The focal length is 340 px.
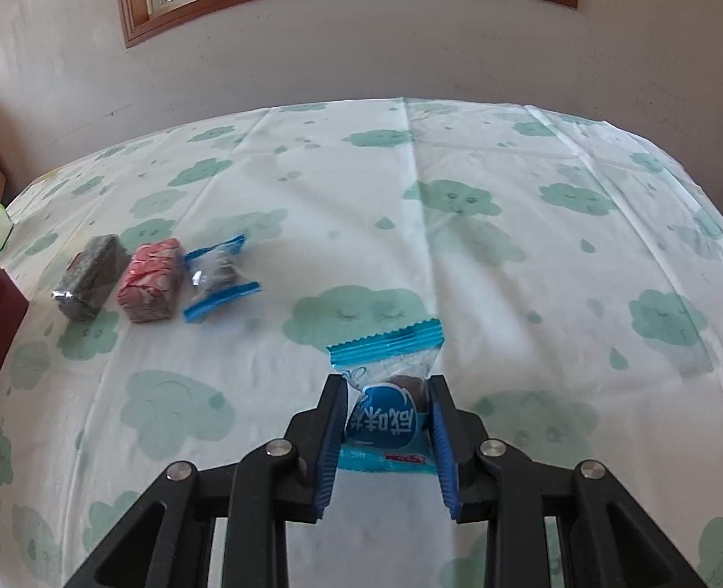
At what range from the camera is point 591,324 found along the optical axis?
0.470 ft

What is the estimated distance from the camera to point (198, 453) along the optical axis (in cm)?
11.9

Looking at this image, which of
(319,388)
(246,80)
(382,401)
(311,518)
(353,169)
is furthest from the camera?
(246,80)

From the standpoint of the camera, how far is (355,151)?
0.28 m

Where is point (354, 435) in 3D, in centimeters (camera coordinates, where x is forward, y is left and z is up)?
(9.7, 0.3, -4.3)

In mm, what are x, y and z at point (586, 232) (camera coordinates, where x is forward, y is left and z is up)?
(191, -153, 42)

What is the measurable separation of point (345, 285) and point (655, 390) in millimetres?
171

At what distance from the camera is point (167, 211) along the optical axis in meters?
0.25

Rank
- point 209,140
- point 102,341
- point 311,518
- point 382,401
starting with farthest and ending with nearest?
point 209,140, point 102,341, point 382,401, point 311,518

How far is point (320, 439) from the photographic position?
78 millimetres

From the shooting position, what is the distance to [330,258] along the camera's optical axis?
0.19m

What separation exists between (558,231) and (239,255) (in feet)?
0.67

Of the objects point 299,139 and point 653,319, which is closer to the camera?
point 653,319

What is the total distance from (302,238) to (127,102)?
138.4cm

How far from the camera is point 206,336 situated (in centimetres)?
15.9

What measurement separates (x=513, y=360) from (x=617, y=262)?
0.12 m

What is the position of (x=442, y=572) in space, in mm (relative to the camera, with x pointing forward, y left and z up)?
(83, -26, -96)

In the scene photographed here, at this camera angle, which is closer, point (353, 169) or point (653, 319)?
point (653, 319)

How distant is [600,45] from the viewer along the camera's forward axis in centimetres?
65.0

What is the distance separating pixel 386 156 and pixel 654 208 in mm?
253

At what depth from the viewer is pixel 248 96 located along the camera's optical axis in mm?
949

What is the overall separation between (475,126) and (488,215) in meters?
0.17

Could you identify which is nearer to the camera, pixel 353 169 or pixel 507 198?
pixel 507 198
